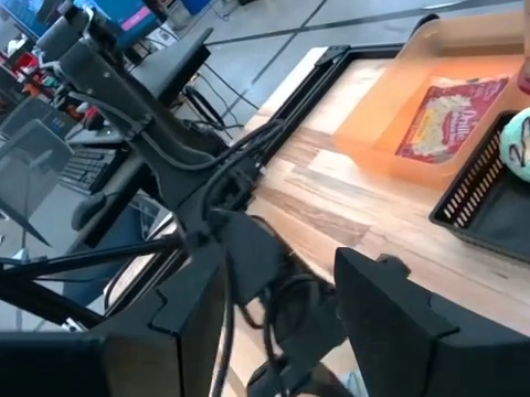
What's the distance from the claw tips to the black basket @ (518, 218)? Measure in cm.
37.3
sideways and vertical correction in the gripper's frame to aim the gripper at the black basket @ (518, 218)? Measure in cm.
right: 26.9, down: 9.1
